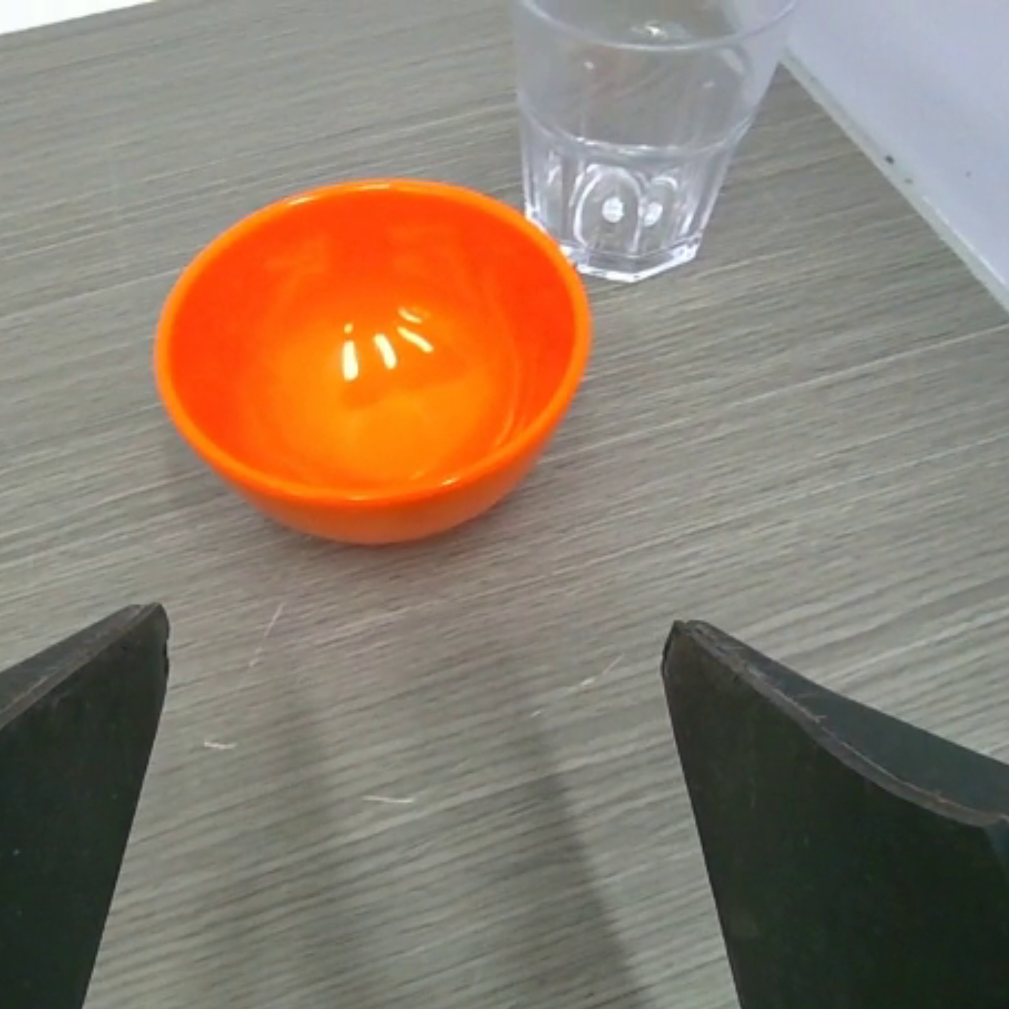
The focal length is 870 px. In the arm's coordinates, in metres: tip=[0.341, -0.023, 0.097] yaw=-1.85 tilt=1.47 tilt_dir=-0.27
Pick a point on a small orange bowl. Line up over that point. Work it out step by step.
Small orange bowl: pixel (372, 354)
Going straight down, the gripper lands at: (443, 785)
Offset right in the picture: about -0.019 m
Offset up in the picture: about 0.120 m
Picture right, in the arm's axes = (cos(yaw), sin(yaw)) = (cos(-1.85), sin(-1.85)) = (-0.276, -0.961)
Picture up, in the arm's axes = (-sin(yaw), cos(yaw)) = (0.961, -0.276)
Move = offset right * picture right + offset up * picture up = -0.019 * (-0.276, -0.961) + 0.120 * (0.961, -0.276) = (0.121, -0.015) m
Goal = tip + move = (0.341, -0.023) + (0.121, -0.015) = (0.462, -0.038) m
Distance to move = sqrt(0.121^2 + (-0.015)^2) = 0.122 m
Already lined up (within 0.02 m)? 0.122 >= 0.02, so no
